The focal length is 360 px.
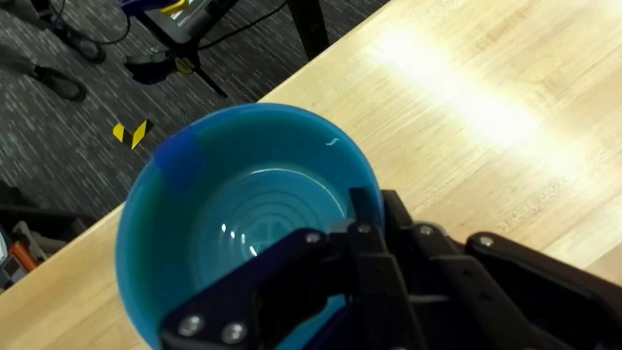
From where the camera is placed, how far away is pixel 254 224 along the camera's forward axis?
19.8 cm

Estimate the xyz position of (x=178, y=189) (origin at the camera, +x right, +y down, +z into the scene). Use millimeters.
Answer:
(-70, 8, 187)

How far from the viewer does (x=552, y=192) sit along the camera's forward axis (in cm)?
29.6

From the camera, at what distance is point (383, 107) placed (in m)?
0.340

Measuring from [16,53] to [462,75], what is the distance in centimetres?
175.0

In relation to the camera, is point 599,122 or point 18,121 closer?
point 599,122

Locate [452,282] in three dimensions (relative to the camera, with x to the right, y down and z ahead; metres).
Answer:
(0.036, 0.028, 0.092)

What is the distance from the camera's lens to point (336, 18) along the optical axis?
1.438 meters

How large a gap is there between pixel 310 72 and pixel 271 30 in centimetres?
124.3

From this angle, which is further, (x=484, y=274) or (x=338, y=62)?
(x=338, y=62)

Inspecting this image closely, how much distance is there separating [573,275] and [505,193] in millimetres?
221

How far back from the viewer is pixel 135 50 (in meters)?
1.595

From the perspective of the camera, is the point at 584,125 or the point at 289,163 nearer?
the point at 289,163

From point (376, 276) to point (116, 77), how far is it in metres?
1.797

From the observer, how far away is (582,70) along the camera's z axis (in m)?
0.311

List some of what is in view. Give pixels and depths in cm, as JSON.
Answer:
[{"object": "teal bowl", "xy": [151, 253], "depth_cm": 17.7}]

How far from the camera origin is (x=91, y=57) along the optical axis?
62.66 inches

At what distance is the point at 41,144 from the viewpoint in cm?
160.4
